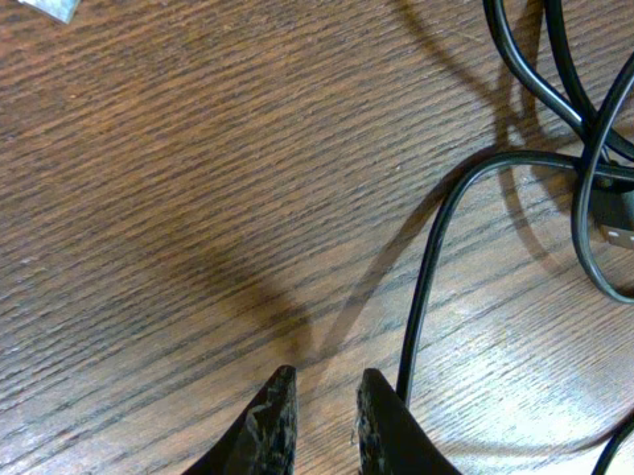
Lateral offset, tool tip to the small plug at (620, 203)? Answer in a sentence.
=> Relative to the jaws, the side-to-side position of the small plug at (620, 203) is 77 mm to the right.
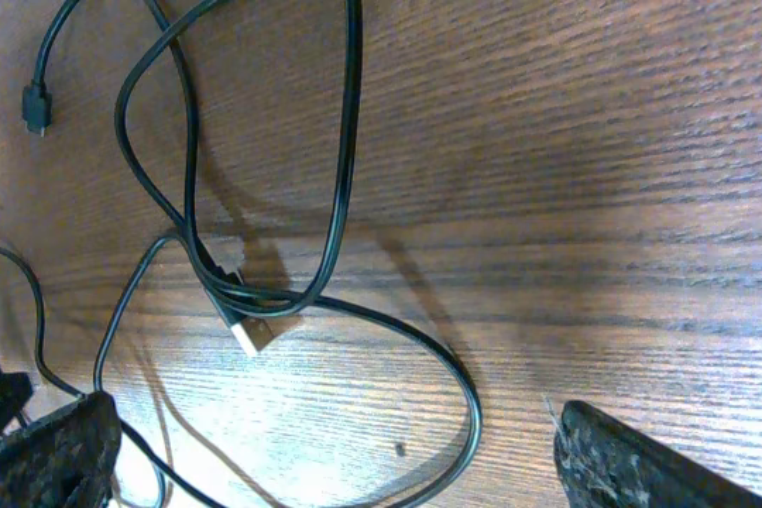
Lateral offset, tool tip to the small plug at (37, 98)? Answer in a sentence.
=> Relative to the jaws, the side-to-side position of the small plug at (37, 98) is 135 mm to the left.
